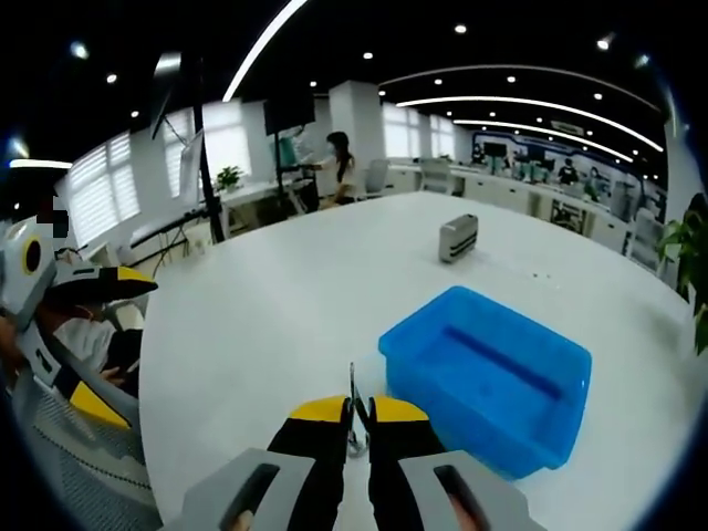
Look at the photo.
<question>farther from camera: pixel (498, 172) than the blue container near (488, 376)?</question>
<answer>yes</answer>
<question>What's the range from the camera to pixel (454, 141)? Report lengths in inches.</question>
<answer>215.0 inches</answer>
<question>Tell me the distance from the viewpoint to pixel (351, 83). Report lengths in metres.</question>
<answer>2.954 metres</answer>
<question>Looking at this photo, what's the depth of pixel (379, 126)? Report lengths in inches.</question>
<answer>147.8 inches</answer>
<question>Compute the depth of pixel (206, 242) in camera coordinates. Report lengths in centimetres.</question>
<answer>48.8 centimetres</answer>
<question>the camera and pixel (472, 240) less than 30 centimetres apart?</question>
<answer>no</answer>
